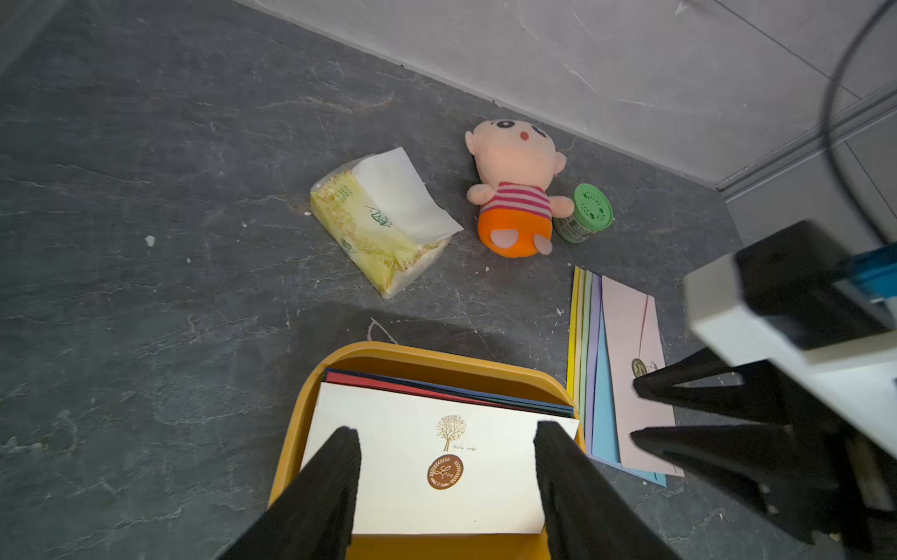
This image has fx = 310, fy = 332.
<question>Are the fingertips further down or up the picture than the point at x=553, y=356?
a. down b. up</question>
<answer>a.</answer>
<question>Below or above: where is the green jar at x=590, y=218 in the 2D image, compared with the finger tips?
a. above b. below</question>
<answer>a.</answer>
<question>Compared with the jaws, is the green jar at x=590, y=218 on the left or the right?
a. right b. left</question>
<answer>a.</answer>
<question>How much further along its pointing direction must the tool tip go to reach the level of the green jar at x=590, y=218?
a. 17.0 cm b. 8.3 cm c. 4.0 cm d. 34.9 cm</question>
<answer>d.</answer>
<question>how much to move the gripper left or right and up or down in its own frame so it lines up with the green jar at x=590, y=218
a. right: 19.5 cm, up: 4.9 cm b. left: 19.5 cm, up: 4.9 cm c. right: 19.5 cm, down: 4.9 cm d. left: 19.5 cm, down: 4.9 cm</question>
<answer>c.</answer>
